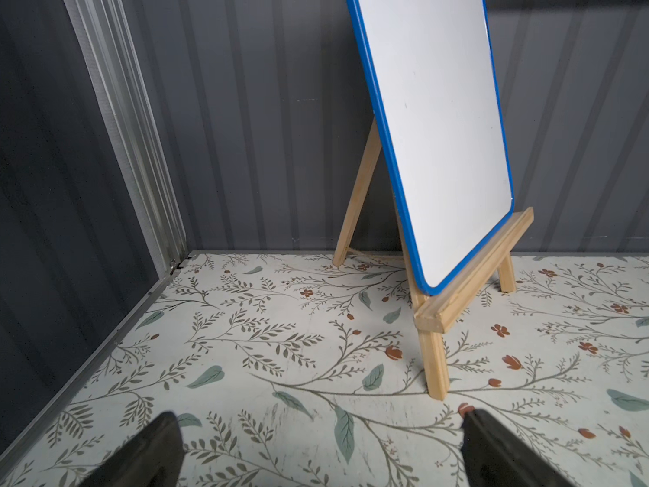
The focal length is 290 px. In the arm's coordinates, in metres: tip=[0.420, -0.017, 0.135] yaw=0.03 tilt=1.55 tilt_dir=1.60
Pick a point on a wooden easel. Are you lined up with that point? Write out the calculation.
Wooden easel: pixel (478, 273)
Spot straight below the gripper: below the image
Gap right in the image ≈ 0.125 m
Gap up in the image ≈ 0.139 m
Image right, in the arm's axes = (cos(yaw), sin(yaw)) = (cos(0.03), sin(0.03)) = (1.000, 0.030)
Image up, in the arm's axes = (-sin(yaw), cos(yaw)) = (-0.030, 1.000)
Move = gap right * image right + gap up * image up = 0.125 * (1.000, 0.030) + 0.139 * (-0.030, 1.000) = (0.121, 0.143) m
Goal = tip + move = (0.420, -0.017) + (0.121, 0.143) = (0.541, 0.126) m
Length of the move = sqrt(0.121^2 + 0.143^2) = 0.187 m
Lined up (within 0.02 m)? 0.187 >= 0.02, so no
